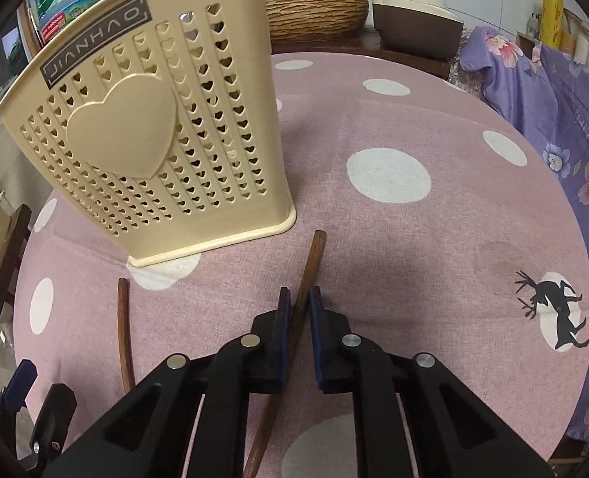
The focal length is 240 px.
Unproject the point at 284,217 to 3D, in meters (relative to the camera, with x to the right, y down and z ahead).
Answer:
(-0.006, -0.013, 0.153)

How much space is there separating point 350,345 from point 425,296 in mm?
72

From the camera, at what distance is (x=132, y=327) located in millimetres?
129

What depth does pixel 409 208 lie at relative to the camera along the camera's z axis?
0.511ft

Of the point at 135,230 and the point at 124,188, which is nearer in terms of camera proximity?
the point at 124,188

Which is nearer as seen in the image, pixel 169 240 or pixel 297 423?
pixel 297 423

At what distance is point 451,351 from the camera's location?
101 mm

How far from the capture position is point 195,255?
15.5 cm

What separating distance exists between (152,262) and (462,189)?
249 mm

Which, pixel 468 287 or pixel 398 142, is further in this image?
pixel 398 142

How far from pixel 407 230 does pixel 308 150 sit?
11.0 cm

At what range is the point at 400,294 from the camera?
125mm

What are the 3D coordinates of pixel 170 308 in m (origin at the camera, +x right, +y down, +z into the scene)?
(-0.079, 0.045, 0.135)

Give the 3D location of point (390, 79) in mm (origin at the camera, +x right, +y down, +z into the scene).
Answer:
(148, -247, 292)

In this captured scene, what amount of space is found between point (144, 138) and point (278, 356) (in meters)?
0.100

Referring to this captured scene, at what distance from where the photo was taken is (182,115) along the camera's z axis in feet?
0.256

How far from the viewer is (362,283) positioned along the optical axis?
132mm

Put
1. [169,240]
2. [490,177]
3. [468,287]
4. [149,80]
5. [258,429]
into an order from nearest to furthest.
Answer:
[149,80]
[258,429]
[468,287]
[169,240]
[490,177]

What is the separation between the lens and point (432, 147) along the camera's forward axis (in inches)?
7.54

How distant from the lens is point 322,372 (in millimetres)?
70

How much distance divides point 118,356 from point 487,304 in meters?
0.243

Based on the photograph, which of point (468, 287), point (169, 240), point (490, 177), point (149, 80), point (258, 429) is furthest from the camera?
point (490, 177)

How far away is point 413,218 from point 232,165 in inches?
4.77
